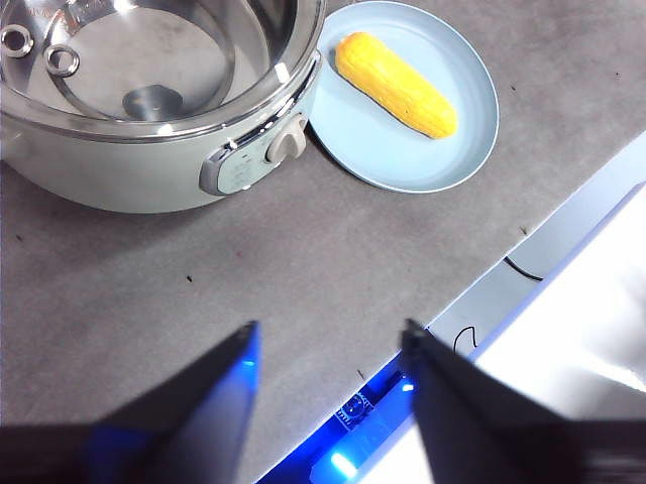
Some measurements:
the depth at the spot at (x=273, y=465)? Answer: The spot at (x=273, y=465) has a depth from the camera of 33.6cm.
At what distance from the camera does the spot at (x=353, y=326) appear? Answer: The depth of the spot at (x=353, y=326) is 38.4cm.
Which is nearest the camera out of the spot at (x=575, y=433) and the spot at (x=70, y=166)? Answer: Looking at the spot at (x=575, y=433) and the spot at (x=70, y=166), the camera sits closer to the spot at (x=575, y=433).
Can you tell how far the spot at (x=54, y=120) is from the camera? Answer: From where the picture was taken, the spot at (x=54, y=120) is about 23.4cm away.
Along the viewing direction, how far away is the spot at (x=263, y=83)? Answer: Looking through the camera, the spot at (x=263, y=83) is about 27.3cm away.
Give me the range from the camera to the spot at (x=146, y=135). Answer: Relative to the camera, the spot at (x=146, y=135) sits at a depth of 24.4cm.
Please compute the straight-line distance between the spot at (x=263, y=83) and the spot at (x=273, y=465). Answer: A string stretched from the spot at (x=263, y=83) to the spot at (x=273, y=465) would measure 26.5cm.
